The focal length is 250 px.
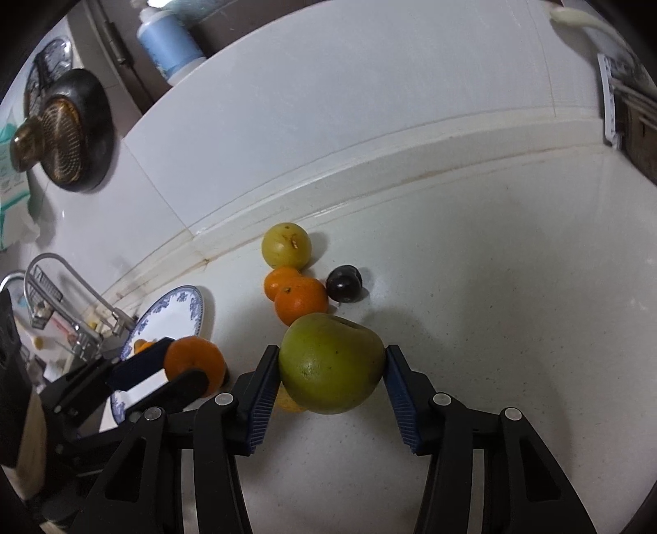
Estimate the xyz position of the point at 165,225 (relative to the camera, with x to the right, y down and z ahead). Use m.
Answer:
(-0.264, -0.091, 0.332)

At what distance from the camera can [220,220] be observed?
1.086ft

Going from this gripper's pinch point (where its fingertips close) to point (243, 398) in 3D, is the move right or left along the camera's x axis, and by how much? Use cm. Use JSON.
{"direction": "left", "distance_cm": 3.1}

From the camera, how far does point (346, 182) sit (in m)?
0.284

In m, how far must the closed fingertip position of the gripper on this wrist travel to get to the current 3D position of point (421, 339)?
0.059

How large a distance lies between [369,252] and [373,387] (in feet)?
0.475

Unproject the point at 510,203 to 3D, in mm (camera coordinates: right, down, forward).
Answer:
(172, -76, 192)

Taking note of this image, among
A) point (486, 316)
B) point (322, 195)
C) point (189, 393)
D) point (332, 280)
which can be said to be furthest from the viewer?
point (322, 195)

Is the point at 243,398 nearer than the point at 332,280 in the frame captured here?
Yes

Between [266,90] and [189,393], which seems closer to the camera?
[189,393]

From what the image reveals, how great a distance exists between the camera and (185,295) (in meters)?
0.303

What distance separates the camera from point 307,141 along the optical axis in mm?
261

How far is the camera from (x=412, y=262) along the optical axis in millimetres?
197

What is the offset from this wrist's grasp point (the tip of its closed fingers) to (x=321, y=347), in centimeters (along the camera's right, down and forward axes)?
(-0.5, -1.2, -3.5)

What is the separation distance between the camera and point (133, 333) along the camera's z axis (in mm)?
309

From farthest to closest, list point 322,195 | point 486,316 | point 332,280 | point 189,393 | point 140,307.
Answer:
point 140,307
point 322,195
point 332,280
point 486,316
point 189,393

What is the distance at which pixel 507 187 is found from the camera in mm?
207

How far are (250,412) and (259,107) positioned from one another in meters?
0.290

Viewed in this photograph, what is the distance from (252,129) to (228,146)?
3.8 cm

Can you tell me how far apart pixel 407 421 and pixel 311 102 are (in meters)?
0.292

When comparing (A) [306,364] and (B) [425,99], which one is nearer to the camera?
(A) [306,364]

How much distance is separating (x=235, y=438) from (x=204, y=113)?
12.52 inches

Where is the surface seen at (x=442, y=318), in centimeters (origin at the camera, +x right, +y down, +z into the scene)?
(7.2, 2.4, 15.3)

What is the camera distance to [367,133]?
0.253 metres

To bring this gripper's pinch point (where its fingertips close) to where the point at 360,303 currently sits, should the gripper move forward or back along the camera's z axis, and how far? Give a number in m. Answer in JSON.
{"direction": "forward", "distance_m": 0.061}

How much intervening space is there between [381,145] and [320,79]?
104mm

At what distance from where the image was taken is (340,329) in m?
0.100
